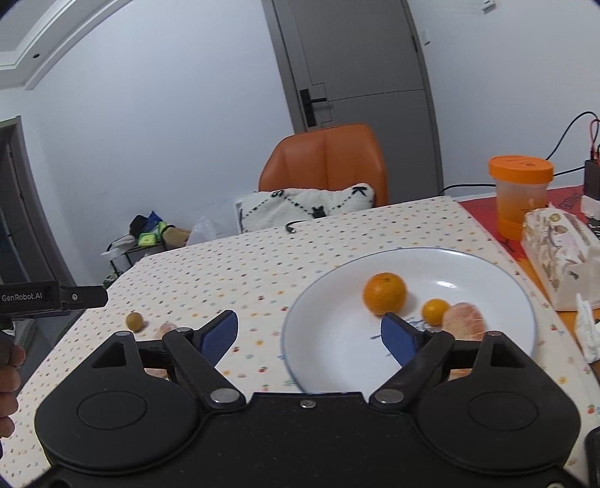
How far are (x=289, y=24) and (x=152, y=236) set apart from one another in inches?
63.88

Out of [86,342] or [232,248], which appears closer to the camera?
[86,342]

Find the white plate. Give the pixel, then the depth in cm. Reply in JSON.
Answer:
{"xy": [338, 349], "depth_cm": 22.9}

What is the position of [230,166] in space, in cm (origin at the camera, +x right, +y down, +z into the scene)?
(-49.5, -51.7, 168.0)

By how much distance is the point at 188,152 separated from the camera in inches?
64.73

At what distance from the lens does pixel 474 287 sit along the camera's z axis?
0.23m

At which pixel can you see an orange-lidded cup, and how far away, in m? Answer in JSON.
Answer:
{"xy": [519, 195], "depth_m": 0.281}

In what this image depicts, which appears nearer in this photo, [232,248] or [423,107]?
[232,248]

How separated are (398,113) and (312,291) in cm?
158.1

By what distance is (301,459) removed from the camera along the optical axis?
0.127 ft

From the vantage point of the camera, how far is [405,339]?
3.99 inches

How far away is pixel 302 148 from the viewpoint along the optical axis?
96.2cm

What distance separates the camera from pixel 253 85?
1462 millimetres

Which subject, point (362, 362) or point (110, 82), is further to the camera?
point (110, 82)

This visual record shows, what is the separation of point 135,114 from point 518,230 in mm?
2132

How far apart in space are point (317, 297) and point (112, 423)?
0.23 m

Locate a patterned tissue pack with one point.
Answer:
(559,259)

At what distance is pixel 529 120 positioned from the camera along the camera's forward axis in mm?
643

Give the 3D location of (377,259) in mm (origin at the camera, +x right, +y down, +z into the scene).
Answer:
(72, 12, 289)

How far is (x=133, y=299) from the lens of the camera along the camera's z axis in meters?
0.41
